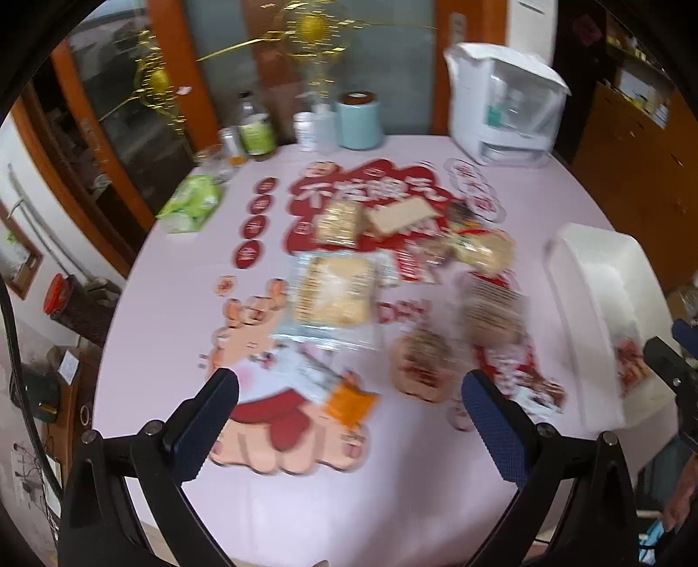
As the crow flies, the large cracker pack at (334, 292) to the pink table at (175, 305) is 28.3 centimeters.
The z-distance from the camera to the large cracker pack at (334, 292) is 34.6 centimeters.
The pink table at (175, 305) and the spot at pixel (267, 371) differ in depth, and the closer of them is the spot at pixel (267, 371).
Depth-wise, of the spot at pixel (214, 188) and the spot at pixel (504, 265), the nearer is the spot at pixel (504, 265).
Of the pair the spot at pixel (515, 267) and the spot at pixel (216, 254), the one farther out is the spot at pixel (216, 254).
The spot at pixel (515, 267) and the spot at pixel (504, 265) are 4.3 centimeters apart.
The spot at pixel (162, 380) is at a depth of 32.3 centimeters.
